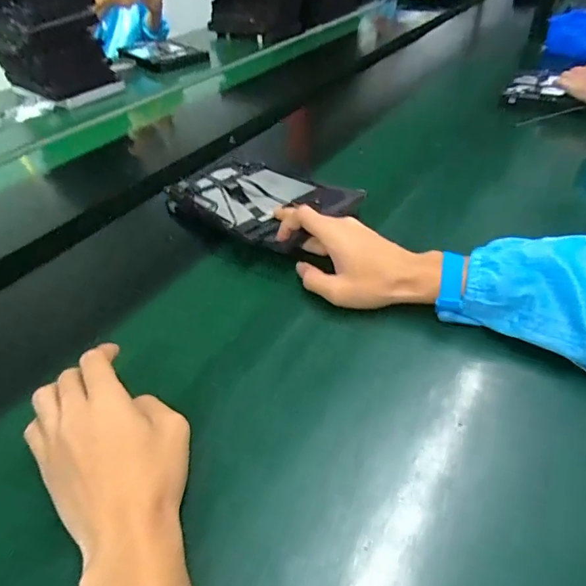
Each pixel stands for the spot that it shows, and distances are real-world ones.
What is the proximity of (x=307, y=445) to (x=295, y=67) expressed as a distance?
1280 mm

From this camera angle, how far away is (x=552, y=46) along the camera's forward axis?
0.994 m

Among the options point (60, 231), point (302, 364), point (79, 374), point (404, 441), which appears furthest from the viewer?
point (60, 231)

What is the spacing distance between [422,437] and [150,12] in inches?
58.44

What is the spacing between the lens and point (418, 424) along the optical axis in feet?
1.203

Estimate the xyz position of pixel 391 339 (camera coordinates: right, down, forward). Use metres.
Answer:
(0.095, 0.045, 0.424)

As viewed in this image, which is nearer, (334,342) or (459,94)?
(334,342)

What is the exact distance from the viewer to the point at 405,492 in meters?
0.320

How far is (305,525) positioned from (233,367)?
6.69 inches

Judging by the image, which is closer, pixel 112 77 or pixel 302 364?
pixel 302 364

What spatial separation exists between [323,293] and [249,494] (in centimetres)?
20.9

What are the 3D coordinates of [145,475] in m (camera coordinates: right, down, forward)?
(-0.096, 0.118, 0.286)

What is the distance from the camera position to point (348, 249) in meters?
0.446

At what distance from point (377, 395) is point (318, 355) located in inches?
2.70

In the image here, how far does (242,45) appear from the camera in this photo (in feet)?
4.547

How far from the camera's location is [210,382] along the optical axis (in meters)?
0.427

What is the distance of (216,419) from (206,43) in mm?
1425

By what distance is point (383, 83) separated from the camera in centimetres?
140.8

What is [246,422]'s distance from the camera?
0.377m

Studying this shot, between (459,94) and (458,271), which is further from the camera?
(459,94)

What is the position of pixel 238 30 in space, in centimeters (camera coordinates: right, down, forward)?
(-17.5, -84.8, 141.0)

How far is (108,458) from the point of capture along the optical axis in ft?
0.939

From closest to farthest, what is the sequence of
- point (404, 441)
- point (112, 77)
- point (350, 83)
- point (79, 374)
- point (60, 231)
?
point (79, 374)
point (404, 441)
point (60, 231)
point (112, 77)
point (350, 83)
